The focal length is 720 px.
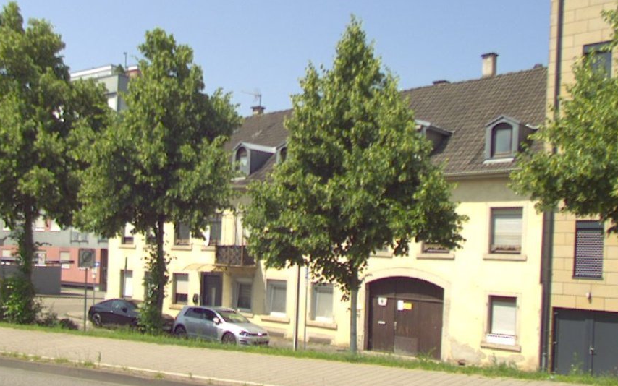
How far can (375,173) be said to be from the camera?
594 inches

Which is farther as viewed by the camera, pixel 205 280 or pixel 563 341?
pixel 205 280

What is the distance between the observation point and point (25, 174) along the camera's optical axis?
23210 millimetres

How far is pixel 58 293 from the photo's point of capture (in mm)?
56478

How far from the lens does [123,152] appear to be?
19.9m

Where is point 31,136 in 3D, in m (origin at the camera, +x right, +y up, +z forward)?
(-9.52, 1.94, 23.90)

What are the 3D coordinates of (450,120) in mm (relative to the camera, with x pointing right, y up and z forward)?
(5470, 2766, 30777)

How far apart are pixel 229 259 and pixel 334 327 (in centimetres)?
552

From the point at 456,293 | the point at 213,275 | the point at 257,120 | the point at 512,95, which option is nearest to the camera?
the point at 456,293

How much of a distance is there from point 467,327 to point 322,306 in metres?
6.20

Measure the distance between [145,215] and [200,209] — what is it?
1.54 metres

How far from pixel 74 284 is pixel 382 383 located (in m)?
63.3

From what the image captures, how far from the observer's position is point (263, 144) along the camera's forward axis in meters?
36.5

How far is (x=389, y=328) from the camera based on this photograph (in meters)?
27.9

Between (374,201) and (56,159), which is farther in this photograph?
(56,159)

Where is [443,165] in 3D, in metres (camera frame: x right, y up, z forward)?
(2.95, 0.57, 17.29)

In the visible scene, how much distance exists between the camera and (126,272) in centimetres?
3695

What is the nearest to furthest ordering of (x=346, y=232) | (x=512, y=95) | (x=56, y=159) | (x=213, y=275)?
(x=346, y=232)
(x=56, y=159)
(x=512, y=95)
(x=213, y=275)

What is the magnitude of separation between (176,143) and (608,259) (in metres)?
13.4

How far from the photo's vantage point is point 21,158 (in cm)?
2312

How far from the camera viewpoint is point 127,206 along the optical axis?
19.3m

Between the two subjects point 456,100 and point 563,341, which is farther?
point 456,100

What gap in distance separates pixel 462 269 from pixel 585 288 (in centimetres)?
384
